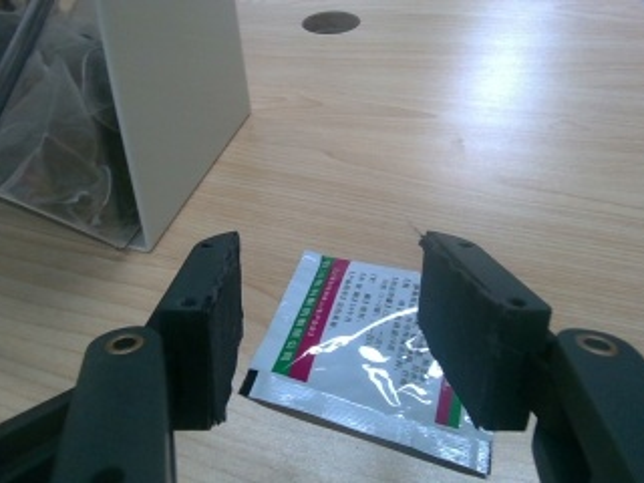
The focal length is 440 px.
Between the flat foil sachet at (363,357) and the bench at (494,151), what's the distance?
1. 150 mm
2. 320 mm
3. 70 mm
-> 1
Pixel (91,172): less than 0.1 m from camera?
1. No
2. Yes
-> 1
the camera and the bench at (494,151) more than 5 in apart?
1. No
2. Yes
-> 2
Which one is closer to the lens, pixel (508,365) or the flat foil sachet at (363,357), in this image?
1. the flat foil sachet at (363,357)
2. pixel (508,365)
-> 2
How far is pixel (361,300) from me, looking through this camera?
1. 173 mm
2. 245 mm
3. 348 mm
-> 1
